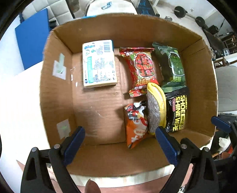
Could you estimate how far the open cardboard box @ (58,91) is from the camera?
14.1 cm
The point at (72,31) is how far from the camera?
12.2 cm
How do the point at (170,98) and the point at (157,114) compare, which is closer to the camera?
The point at (157,114)
